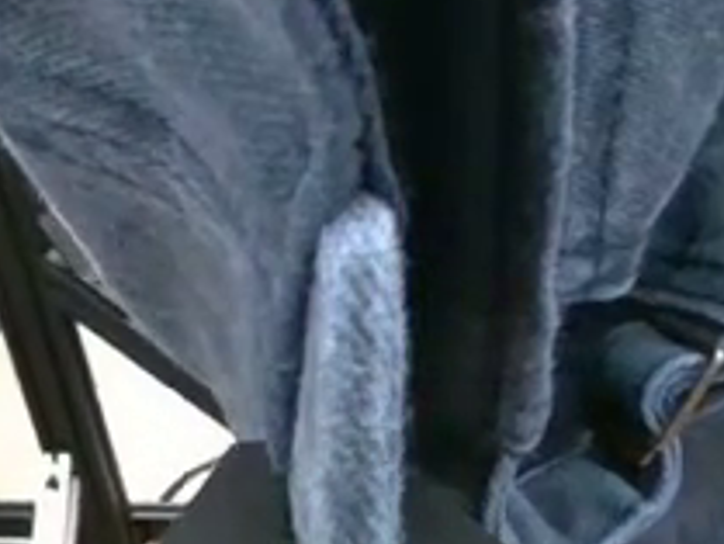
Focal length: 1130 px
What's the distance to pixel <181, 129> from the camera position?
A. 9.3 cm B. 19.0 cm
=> A. 9.3 cm
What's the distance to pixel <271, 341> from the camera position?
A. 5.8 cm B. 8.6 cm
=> B. 8.6 cm
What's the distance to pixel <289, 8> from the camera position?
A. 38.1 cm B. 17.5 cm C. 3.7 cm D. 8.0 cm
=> D. 8.0 cm
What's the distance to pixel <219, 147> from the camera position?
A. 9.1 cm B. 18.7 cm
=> A. 9.1 cm
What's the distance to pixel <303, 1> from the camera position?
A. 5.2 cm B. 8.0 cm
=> B. 8.0 cm
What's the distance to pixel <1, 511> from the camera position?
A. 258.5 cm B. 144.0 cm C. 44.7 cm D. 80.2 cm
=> D. 80.2 cm
